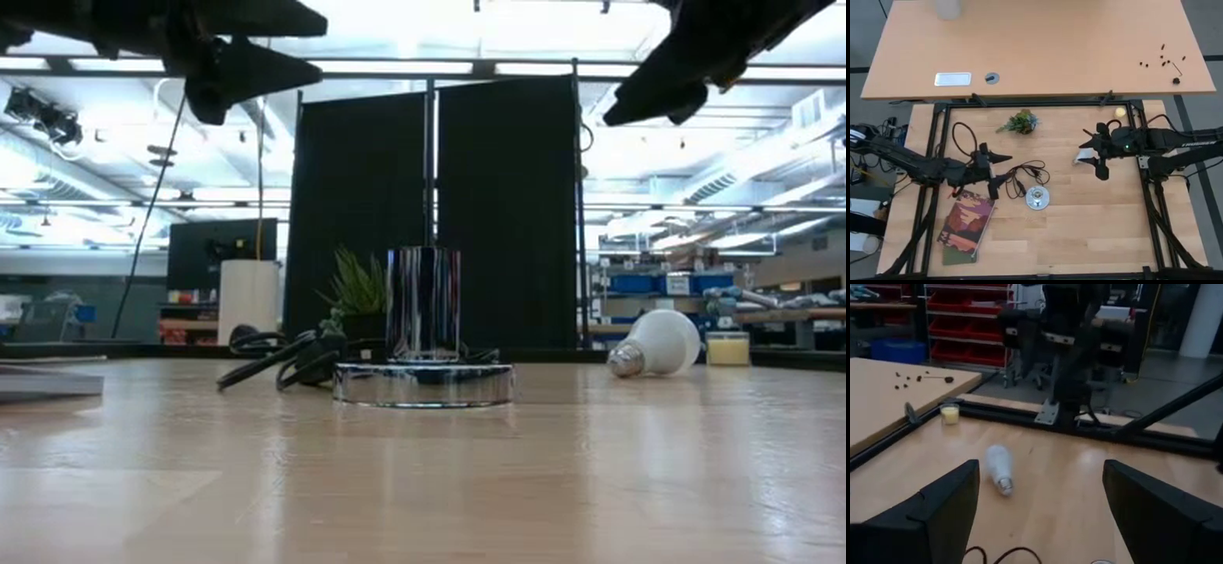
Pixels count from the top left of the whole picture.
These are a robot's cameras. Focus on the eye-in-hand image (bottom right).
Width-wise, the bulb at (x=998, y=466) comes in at 44 mm.
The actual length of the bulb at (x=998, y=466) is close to 86 mm.
